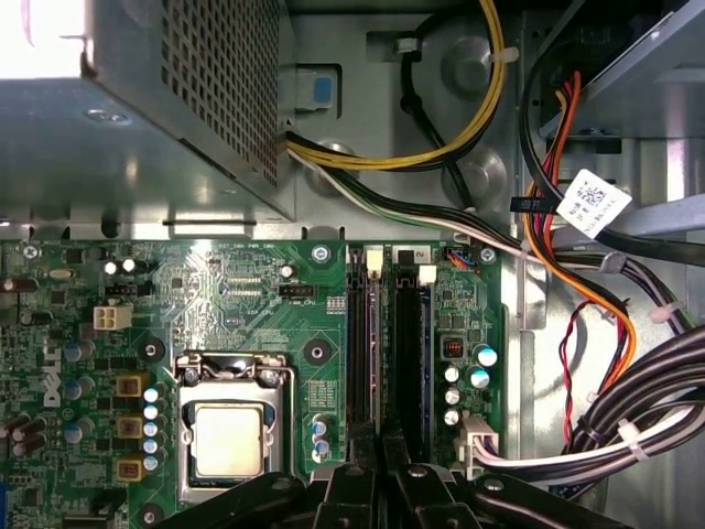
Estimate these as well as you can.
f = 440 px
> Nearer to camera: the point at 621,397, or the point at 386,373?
The point at 621,397
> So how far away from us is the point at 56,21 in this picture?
5.3 centimeters
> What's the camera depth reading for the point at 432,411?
17.7 centimeters
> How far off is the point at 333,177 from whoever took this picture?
18.4 centimeters
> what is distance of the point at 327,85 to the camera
20.4 centimeters
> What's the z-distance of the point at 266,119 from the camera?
14.8 centimeters
